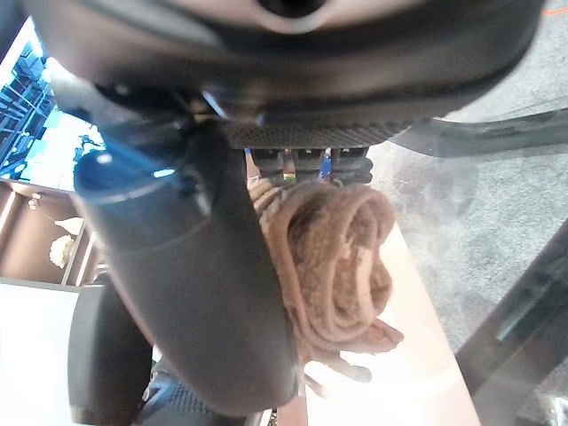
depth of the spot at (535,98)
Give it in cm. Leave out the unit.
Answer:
57.4
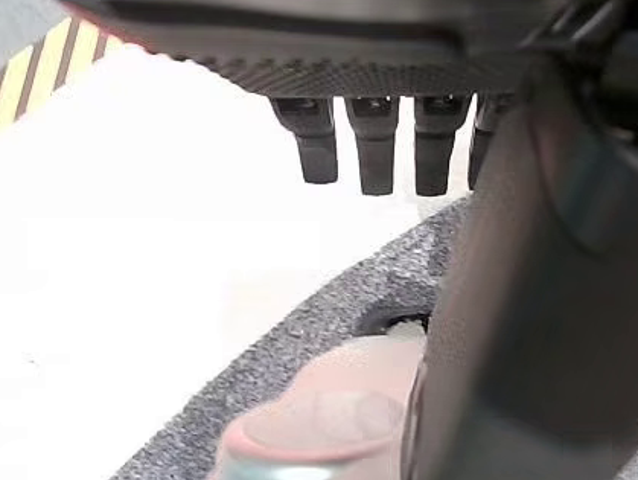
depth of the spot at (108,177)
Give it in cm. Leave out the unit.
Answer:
60.3
